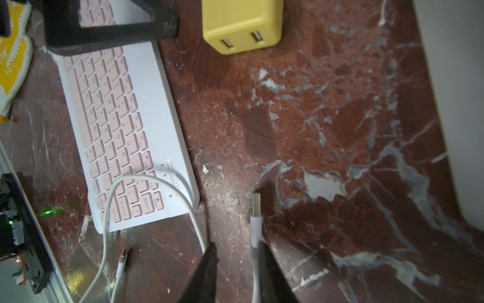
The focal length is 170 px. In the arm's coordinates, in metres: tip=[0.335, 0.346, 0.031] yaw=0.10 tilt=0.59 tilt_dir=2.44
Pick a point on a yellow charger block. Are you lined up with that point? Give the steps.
Yellow charger block: pixel (242, 24)
Where the gripper would land: (251, 231)
Error right in the picture ≈ 0.004 m
Error up in the picture ≈ 0.110 m
Picture right, in the arm's axes = (cos(yaw), sin(yaw)) = (cos(0.10), sin(0.10)) = (0.995, 0.100)
Picture up, in the arm's axes = (-sin(yaw), cos(yaw)) = (-0.100, 0.995)
Move = error right × picture right + error up × picture up = 0.004 × (0.995, 0.100) + 0.110 × (-0.100, 0.995) = (-0.007, 0.110) m
Target = tip + move = (0.335, 0.346) + (-0.007, 0.110) = (0.328, 0.456) m
Length of the move = √((-0.007)² + 0.110²) = 0.110 m
Lined up (within 0.02 m)? 0.110 ≥ 0.02, so no
